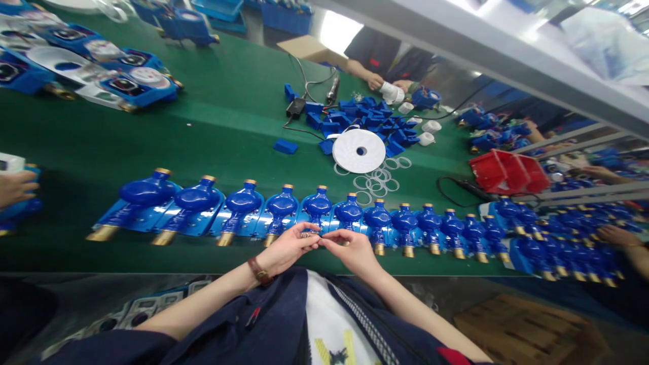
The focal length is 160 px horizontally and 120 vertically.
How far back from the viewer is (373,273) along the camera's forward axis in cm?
24.6

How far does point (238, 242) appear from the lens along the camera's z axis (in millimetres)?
465

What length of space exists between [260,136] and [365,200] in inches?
18.30

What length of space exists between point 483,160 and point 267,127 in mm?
1009

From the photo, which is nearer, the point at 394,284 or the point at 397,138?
the point at 394,284

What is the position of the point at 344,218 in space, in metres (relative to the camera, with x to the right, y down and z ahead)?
(0.045, 0.124, 0.439)

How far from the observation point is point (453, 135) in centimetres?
92.9

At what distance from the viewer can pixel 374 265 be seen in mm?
255

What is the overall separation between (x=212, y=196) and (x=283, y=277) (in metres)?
0.277

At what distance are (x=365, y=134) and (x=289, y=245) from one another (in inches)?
20.49

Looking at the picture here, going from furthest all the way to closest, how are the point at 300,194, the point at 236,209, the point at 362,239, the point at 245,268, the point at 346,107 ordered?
the point at 346,107
the point at 300,194
the point at 236,209
the point at 362,239
the point at 245,268

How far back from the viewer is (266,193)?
1.587 ft

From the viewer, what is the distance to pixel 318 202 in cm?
41.2

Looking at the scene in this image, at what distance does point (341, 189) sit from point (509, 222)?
0.684 meters

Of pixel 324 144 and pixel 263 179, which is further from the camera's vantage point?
pixel 324 144

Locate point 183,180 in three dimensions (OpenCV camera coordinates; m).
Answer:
(-0.387, -0.012, 0.433)

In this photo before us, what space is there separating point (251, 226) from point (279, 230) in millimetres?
74

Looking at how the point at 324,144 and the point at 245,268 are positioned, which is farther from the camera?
the point at 324,144

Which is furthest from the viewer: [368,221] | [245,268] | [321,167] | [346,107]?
[346,107]

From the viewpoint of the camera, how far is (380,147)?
0.590 metres

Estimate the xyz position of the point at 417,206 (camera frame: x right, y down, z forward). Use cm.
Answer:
(37.3, 12.2, 66.9)

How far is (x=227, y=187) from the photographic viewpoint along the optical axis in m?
0.457

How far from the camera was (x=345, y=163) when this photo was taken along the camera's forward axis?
1.846ft
